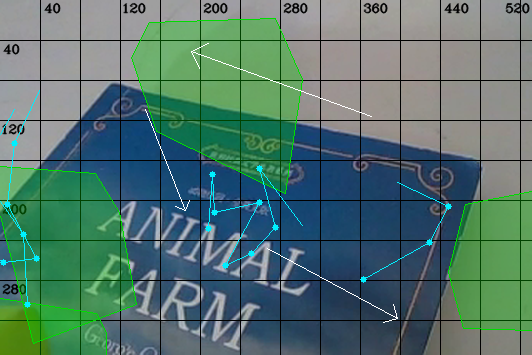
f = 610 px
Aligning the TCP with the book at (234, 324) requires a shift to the left.
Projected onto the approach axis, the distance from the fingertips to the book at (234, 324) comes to 5.2 cm.
